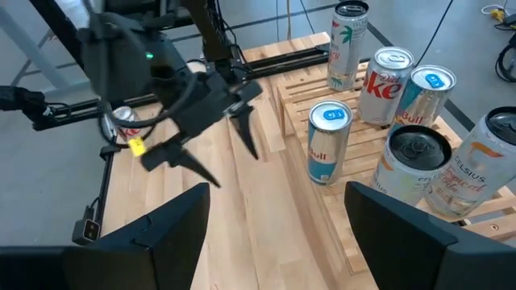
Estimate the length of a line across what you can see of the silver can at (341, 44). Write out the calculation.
Physical size ≈ 5.3 cm
Edge pixels: (330, 43), (361, 47)
Size in pixels = √((361 - 330)² + (47 - 43)²) = 31 px
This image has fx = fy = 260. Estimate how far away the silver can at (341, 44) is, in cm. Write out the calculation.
Distance from the camera = focal length · physical size / size in pixels = 260 · 5.3 / 31 = 44.5 cm
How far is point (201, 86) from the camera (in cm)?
29.0
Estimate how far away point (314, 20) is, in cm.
272.6
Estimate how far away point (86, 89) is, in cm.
244.8
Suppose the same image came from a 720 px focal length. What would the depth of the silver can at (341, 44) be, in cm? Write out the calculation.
Distance from the camera = focal length · physical size / size in pixels = 720 · 5.3 / 31 = 123.1 cm
